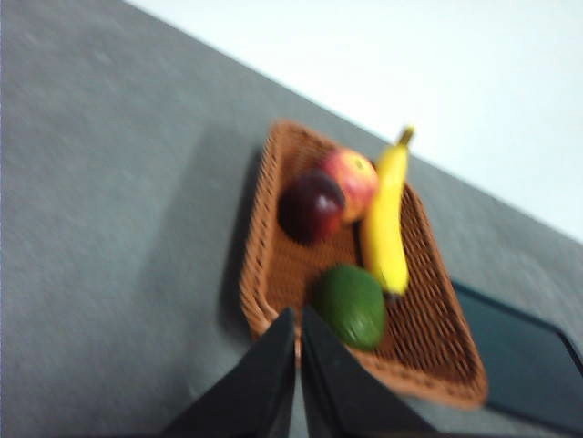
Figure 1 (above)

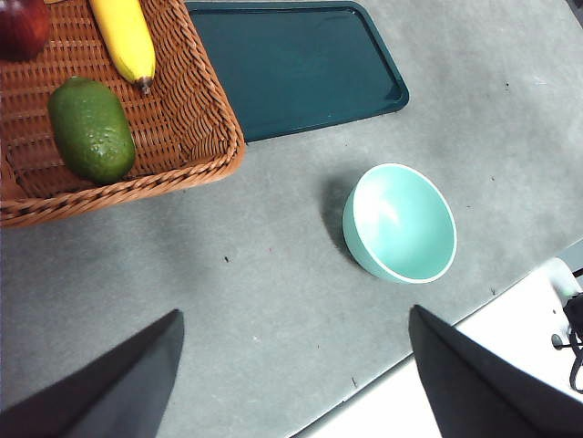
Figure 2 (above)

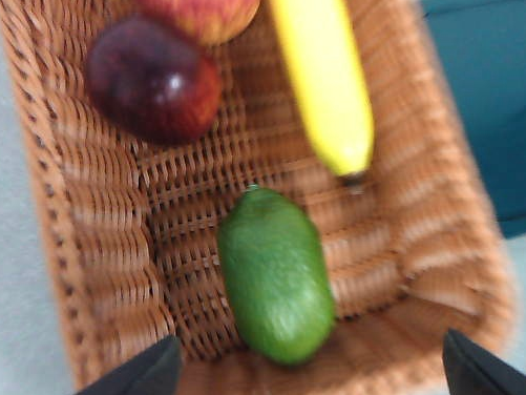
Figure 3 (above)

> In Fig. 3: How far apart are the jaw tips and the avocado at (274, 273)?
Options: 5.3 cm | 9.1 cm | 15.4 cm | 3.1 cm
9.1 cm
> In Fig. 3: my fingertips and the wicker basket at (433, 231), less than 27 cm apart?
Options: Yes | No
Yes
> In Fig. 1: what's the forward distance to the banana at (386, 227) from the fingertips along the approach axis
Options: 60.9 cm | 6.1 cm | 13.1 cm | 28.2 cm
28.2 cm
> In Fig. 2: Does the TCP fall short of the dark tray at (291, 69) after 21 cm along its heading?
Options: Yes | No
Yes
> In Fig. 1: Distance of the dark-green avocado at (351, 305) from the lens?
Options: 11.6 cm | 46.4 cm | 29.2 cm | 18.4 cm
29.2 cm
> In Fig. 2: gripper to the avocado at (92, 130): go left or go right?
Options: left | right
left
